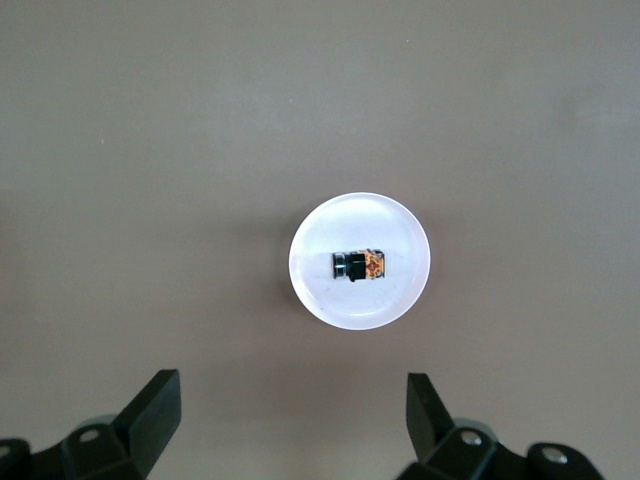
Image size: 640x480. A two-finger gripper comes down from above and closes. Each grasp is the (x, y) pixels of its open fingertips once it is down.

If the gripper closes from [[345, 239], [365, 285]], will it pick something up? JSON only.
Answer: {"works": true}

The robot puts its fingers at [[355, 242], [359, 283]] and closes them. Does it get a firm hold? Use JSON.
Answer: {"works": true}

